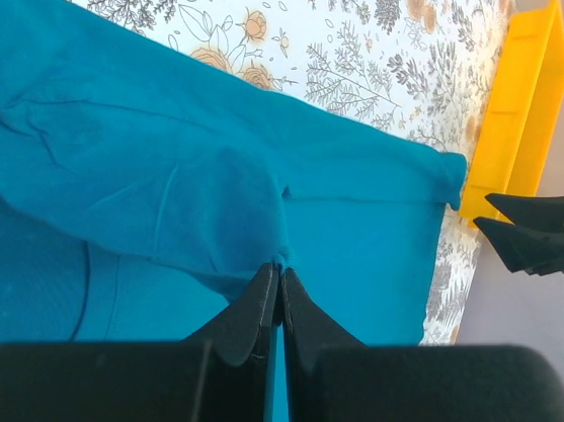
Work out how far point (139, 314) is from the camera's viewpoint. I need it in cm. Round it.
24 centimeters
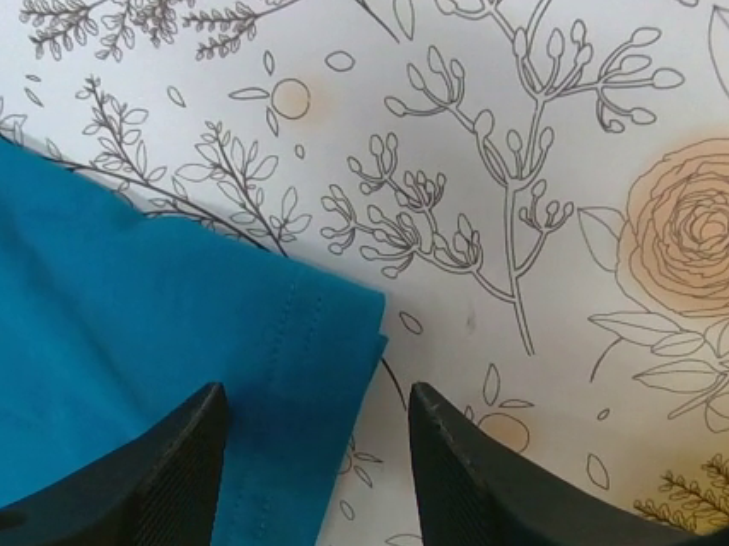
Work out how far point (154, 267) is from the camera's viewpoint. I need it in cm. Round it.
16 centimeters
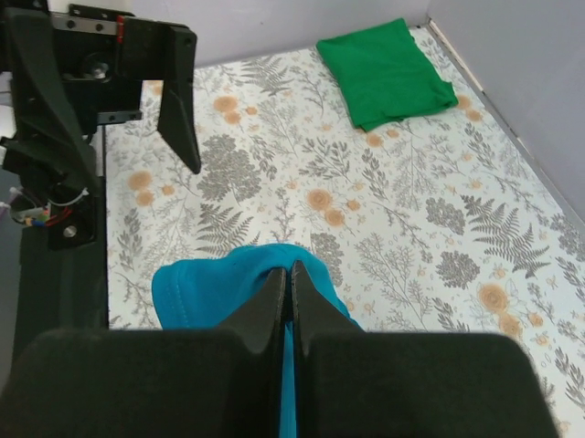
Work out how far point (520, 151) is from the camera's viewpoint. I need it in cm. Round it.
63 centimeters
